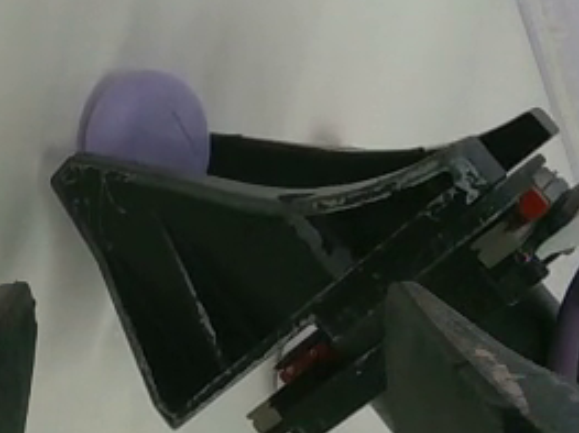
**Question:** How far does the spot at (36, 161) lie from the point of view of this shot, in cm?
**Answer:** 24.3

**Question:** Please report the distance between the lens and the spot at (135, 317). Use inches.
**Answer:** 8.9

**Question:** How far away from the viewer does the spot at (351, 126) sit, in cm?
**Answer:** 42.5

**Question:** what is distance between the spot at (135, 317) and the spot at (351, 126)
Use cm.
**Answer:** 22.3

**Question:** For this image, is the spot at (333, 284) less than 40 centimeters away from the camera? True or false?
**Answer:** true

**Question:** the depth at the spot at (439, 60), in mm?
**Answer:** 527

